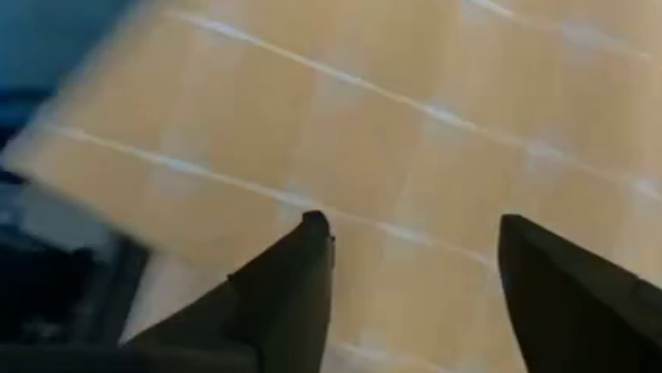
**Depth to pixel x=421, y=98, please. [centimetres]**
19.4 centimetres

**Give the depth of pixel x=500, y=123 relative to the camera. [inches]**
7.7 inches

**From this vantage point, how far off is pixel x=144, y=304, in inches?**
8.7 inches

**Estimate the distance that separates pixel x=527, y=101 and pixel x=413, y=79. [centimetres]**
4.6 centimetres

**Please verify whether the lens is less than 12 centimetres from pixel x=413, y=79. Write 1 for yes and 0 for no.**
0

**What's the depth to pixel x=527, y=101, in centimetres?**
19.5 centimetres

